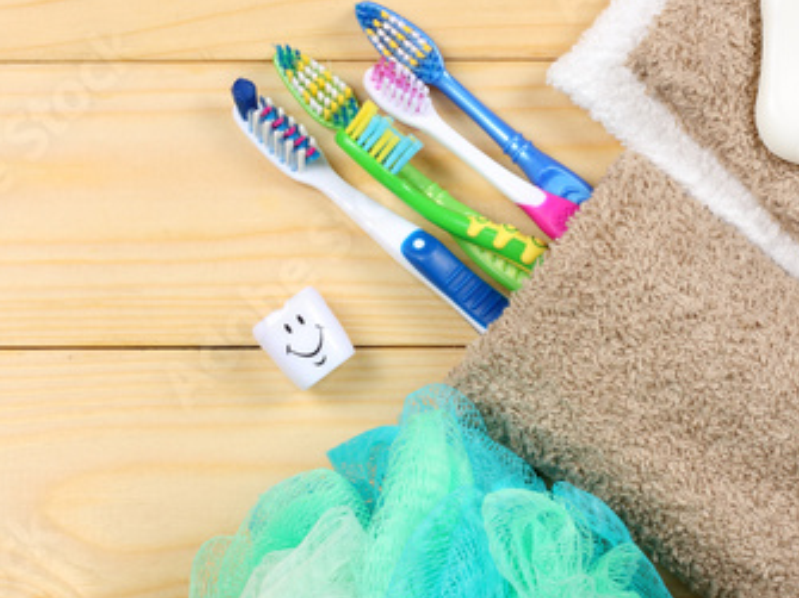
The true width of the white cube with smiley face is 28 mm.
